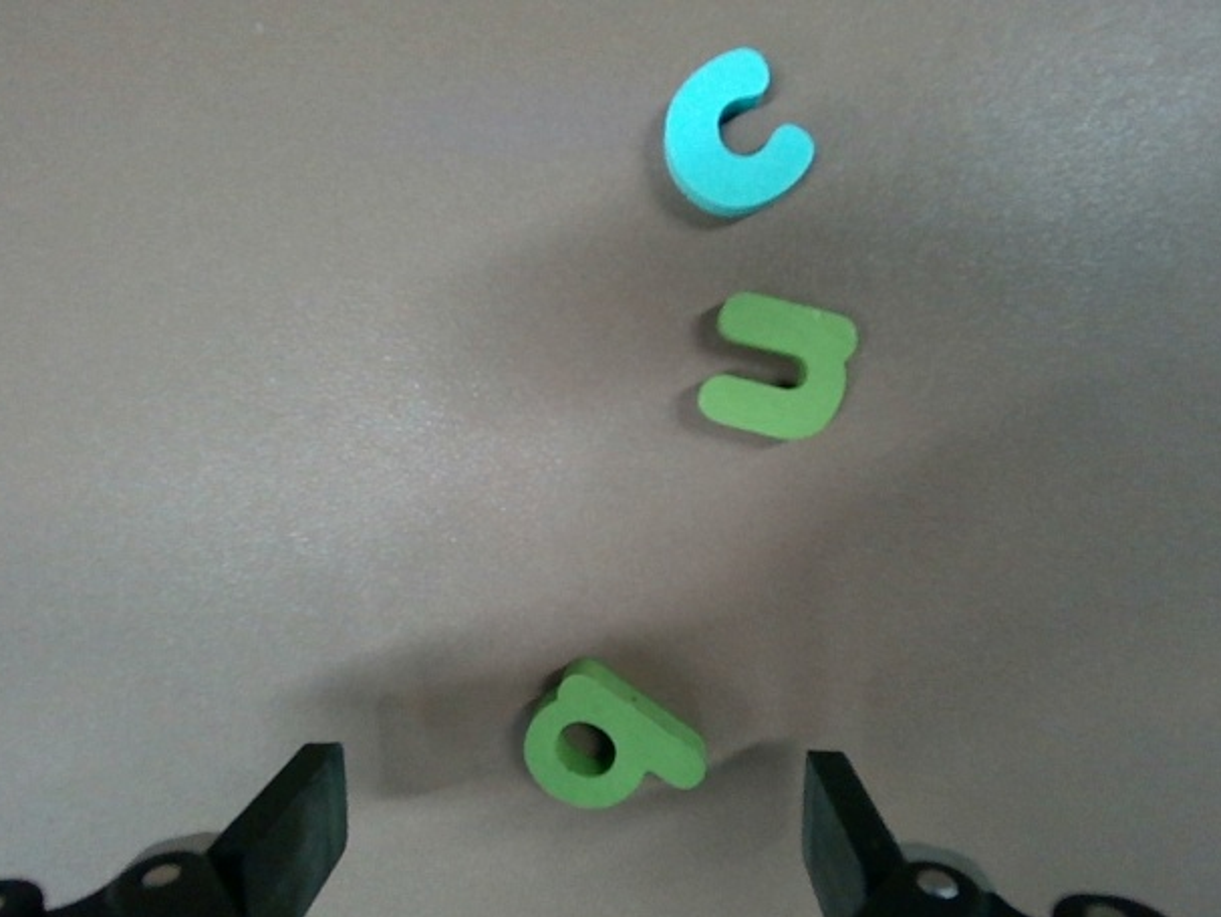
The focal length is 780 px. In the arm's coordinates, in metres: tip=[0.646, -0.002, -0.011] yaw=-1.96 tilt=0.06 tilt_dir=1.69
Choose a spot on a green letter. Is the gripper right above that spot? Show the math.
Green letter: pixel (609, 740)
Where the gripper would land: (575, 787)
Error right in the image ≈ 0.008 m
Error up in the image ≈ 0.014 m
Image right, in the arm's axes = (cos(yaw), sin(yaw)) = (cos(-1.96), sin(-1.96)) = (-0.379, -0.925)
Image up, in the arm's axes = (-sin(yaw), cos(yaw)) = (0.925, -0.379)
Move = error right × image right + error up × image up = 0.008 × (-0.379, -0.925) + 0.014 × (0.925, -0.379) = (0.010, -0.013) m
Goal = tip + move = (0.646, -0.002) + (0.010, -0.013) = (0.656, -0.015) m
Distance to move = √(0.010² + (-0.013)²) = 0.016 m
Lined up (within 0.02 m)? 0.016 < 0.02, so yes
